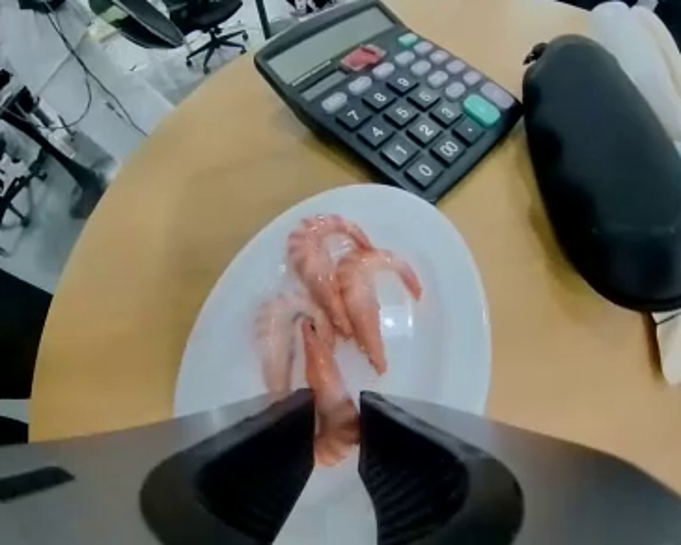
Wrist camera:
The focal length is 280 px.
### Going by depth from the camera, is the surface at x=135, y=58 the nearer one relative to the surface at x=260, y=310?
nope

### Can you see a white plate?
yep

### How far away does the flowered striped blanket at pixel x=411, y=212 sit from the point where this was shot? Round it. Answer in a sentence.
I don't see the flowered striped blanket anywhere in the frame.

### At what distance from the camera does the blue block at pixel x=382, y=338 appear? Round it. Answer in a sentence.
I can't tell, because I don't see any blue block.

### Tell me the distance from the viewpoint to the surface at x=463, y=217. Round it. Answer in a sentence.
The surface at x=463, y=217 is at a depth of 14cm.

